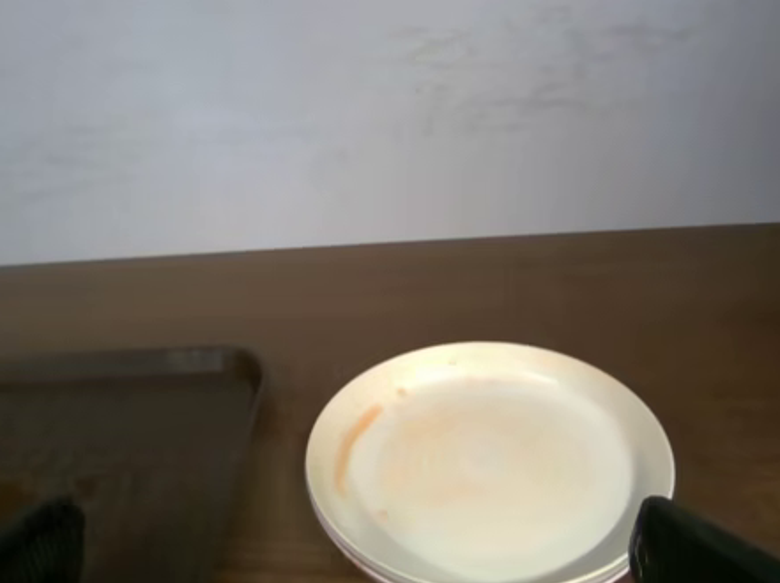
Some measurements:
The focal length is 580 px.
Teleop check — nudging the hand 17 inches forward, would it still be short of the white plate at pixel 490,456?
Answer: No.
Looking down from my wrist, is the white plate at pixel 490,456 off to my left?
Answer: No.
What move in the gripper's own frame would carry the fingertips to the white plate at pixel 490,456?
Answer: Right by 3.0 inches, then down by 5.5 inches, then forward by 7.5 inches.
